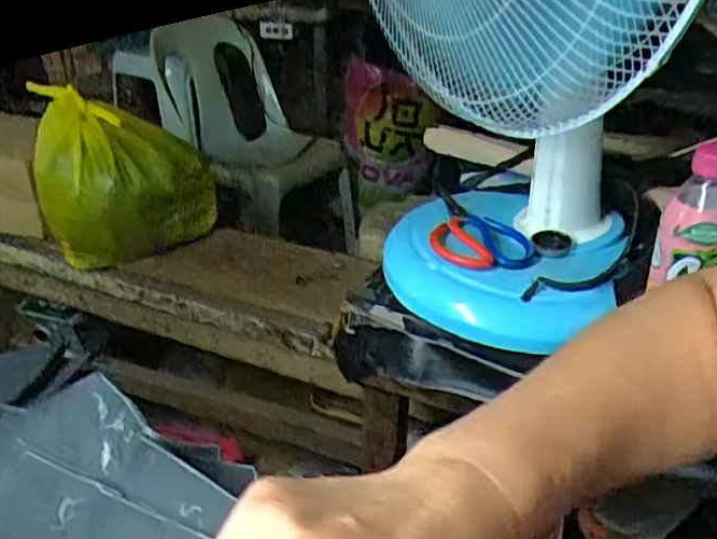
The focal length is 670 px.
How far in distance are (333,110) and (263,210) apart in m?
0.567

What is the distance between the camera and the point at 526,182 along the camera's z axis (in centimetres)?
85.1

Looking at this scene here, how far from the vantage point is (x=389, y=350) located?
26.90 inches

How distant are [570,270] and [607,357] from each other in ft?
1.399

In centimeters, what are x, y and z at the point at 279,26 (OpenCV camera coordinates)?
(-25.9, -79.5, 219.1)

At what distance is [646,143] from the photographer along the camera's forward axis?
42.32 inches

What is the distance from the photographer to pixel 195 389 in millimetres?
1330

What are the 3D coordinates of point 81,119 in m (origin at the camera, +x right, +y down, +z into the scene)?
(-0.450, -0.244, 1.086)

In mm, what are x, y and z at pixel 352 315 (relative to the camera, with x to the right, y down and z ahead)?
(-6, 48, 699)

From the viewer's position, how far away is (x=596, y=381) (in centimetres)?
29.0

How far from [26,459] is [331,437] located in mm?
855

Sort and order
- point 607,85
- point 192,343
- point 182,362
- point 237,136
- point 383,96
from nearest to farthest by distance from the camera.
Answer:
point 607,85 → point 192,343 → point 182,362 → point 383,96 → point 237,136

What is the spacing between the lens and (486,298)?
0.639m

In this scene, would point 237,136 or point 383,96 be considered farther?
point 237,136

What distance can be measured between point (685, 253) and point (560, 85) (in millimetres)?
173

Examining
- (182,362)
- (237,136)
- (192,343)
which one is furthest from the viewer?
(237,136)

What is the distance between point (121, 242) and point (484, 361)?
2.481 feet

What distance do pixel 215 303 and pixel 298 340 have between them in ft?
0.554

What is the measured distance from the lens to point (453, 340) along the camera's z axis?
65.2 centimetres

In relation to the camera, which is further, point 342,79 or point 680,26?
point 342,79

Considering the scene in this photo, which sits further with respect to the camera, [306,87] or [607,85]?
[306,87]

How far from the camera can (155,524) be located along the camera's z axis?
31.0 centimetres

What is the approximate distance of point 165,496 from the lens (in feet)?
1.036
